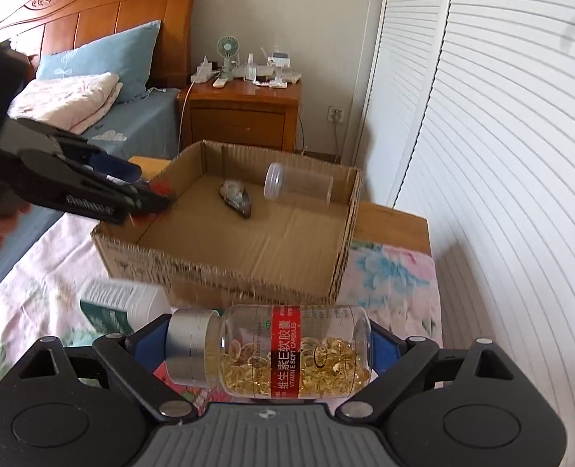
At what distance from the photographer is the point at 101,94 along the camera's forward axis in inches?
35.04

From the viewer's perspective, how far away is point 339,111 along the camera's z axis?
1.490 metres

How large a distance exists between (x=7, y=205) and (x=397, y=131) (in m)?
1.029

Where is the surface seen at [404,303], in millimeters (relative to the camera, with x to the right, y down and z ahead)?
(139, 80, 338)

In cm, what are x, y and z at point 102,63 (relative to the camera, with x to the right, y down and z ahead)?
(-74.6, -72.3, 96.1)

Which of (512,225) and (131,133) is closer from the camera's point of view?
(512,225)

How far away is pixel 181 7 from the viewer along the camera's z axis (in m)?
1.010

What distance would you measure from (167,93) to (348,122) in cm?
90.6

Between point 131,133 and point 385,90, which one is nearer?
point 131,133

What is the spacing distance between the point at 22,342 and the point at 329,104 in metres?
1.550

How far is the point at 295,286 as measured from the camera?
325 mm

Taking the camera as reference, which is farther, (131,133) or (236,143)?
(236,143)

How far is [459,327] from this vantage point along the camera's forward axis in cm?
44.7

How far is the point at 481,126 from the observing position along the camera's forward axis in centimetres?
43.0

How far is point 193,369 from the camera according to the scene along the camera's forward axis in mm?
108

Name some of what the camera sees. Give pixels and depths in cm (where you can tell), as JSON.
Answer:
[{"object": "wooden nightstand", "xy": [240, 105], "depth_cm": 109.8}, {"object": "clear capsule bottle", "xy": [289, 349]}, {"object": "box", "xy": [343, 246]}]

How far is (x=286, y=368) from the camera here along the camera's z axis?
0.356 ft

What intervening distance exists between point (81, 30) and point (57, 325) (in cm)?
154.5
